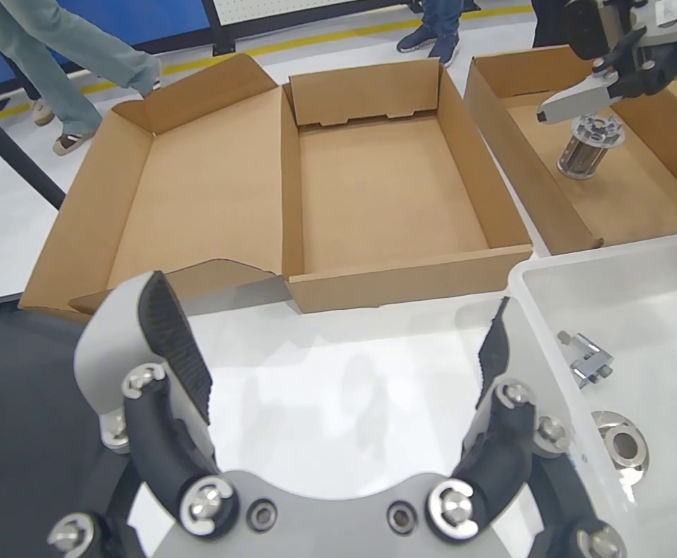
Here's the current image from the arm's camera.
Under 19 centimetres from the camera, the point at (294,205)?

no

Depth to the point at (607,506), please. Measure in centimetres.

17.8 centimetres

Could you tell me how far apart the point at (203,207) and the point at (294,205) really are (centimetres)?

10.2 centimetres

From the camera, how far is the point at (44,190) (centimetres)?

39.6 centimetres

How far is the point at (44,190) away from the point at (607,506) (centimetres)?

62.0 centimetres

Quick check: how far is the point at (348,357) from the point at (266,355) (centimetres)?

7.8 centimetres

